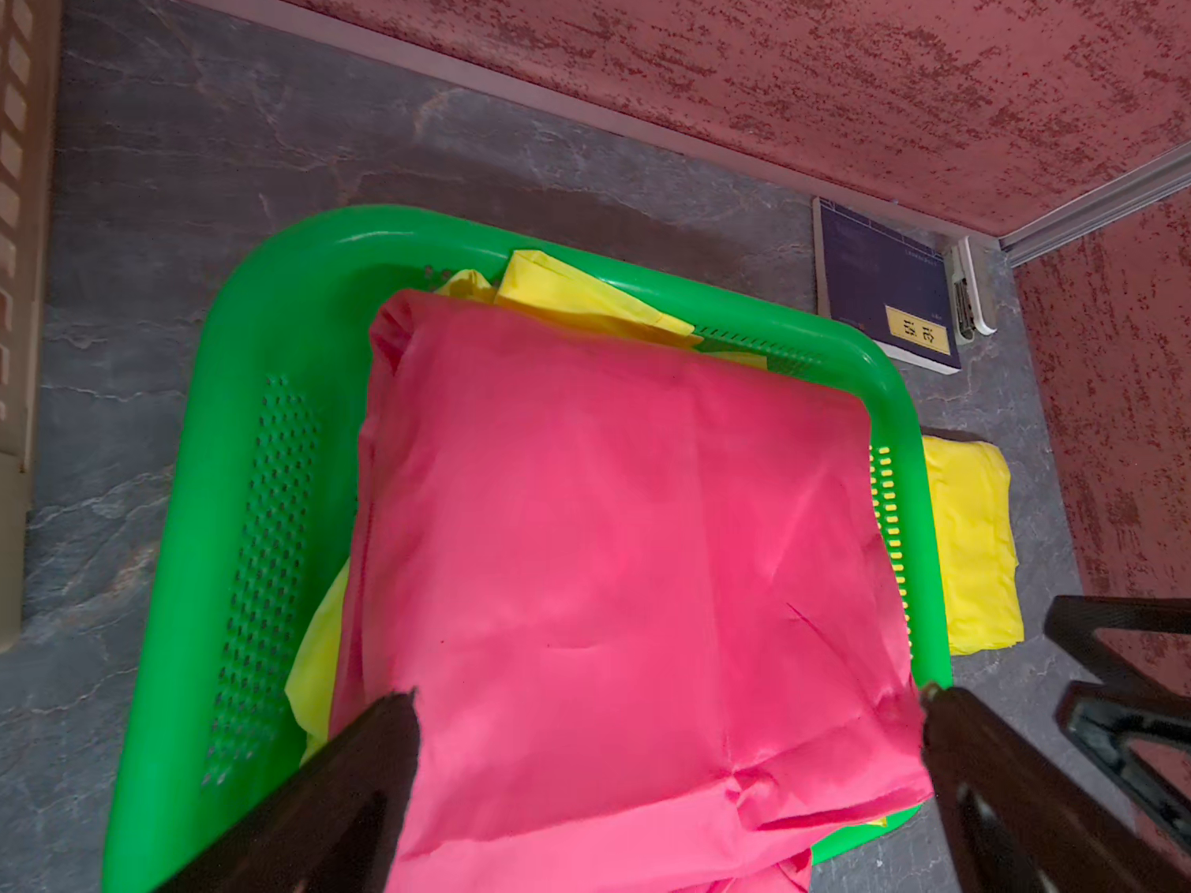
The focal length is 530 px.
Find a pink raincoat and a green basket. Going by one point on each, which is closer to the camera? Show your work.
Pink raincoat: at (618, 519), depth: about 21.9 cm
Green basket: at (189, 519), depth: about 16.6 cm
Depths: 16.6 < 21.9
Answer: green basket
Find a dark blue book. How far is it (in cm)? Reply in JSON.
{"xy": [885, 283], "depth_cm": 52.1}
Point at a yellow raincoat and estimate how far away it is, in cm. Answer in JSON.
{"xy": [578, 291], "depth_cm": 25.4}
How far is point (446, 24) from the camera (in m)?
0.353
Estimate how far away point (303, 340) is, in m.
0.213
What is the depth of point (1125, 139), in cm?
55.2
